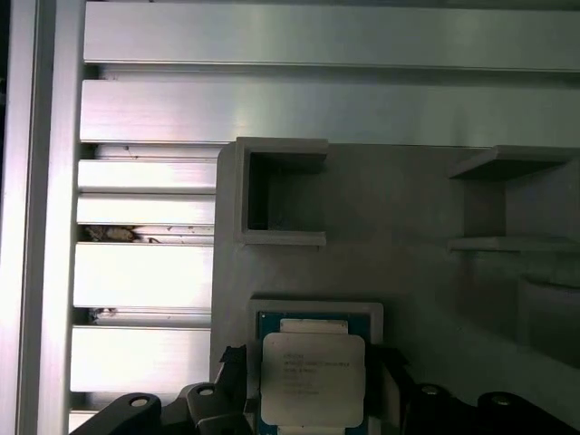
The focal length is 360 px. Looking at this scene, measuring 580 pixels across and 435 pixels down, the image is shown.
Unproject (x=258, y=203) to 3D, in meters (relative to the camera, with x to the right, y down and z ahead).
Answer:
(-0.013, -0.008, 0.150)

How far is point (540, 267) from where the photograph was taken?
165 mm

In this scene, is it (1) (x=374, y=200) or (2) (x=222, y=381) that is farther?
(1) (x=374, y=200)

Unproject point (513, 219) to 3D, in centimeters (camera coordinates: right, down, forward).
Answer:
(10.0, -0.1, 16.0)

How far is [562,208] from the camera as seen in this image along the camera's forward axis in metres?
0.131

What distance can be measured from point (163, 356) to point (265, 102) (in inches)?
5.15

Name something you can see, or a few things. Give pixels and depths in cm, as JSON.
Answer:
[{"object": "cpu", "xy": [313, 379], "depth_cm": 14.2}, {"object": "grey fixture plate", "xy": [408, 271], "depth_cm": 16.4}]

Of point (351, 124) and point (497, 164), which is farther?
point (351, 124)

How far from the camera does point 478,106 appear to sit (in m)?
0.173

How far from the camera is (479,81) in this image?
176mm

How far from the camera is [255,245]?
0.165 metres

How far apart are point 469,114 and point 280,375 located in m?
0.149

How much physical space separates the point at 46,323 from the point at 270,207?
0.121 meters

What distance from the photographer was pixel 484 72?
0.575 feet

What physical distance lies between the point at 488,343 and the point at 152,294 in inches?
6.25

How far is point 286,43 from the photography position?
17.5cm

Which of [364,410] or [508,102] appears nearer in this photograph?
[364,410]

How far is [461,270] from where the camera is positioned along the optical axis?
0.539ft
